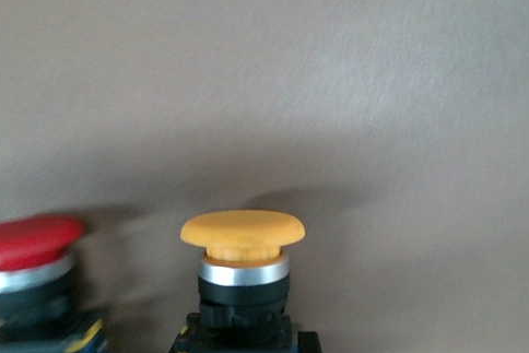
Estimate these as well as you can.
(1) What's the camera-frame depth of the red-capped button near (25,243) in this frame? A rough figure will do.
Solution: I'd say 0.15 meters.
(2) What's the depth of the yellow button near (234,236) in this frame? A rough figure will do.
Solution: I'd say 0.13 meters.
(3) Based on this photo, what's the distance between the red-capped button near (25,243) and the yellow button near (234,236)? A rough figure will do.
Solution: Straight line: 0.08 meters.
